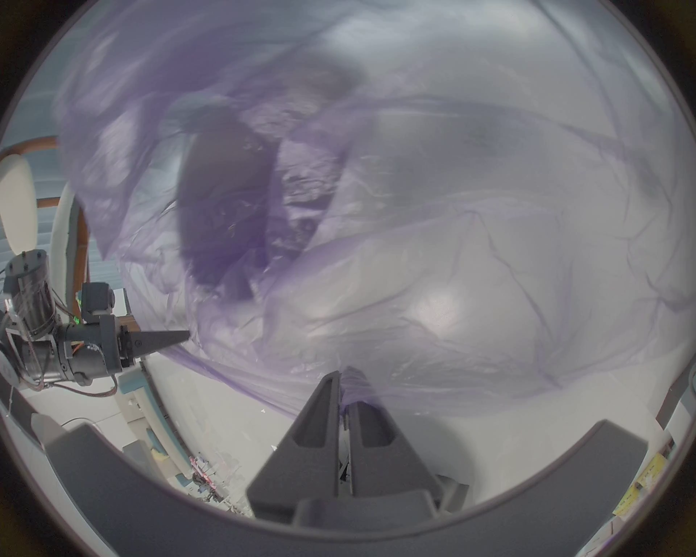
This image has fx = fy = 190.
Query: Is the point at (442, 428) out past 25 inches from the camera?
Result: Nope.
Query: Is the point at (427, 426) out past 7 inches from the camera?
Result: Yep.
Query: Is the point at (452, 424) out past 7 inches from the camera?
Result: Yep.
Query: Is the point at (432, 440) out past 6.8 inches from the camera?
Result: Yep.
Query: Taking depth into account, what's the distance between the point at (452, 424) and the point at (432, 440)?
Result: roughly 0.061 metres
